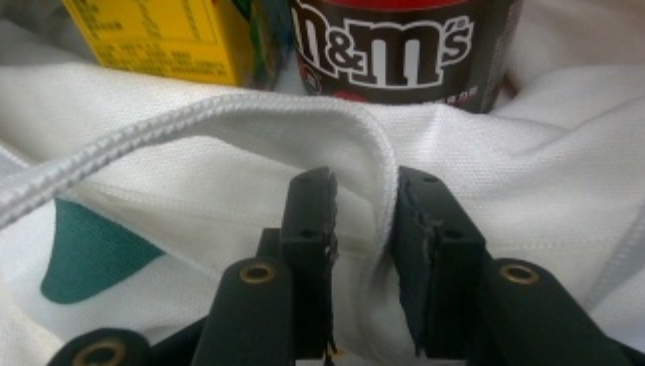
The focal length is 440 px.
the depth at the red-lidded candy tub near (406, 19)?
0.095m
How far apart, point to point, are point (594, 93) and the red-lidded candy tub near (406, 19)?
0.071m
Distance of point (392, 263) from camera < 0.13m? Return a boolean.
True
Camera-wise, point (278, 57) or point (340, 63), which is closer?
Point (340, 63)
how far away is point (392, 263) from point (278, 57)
0.092m
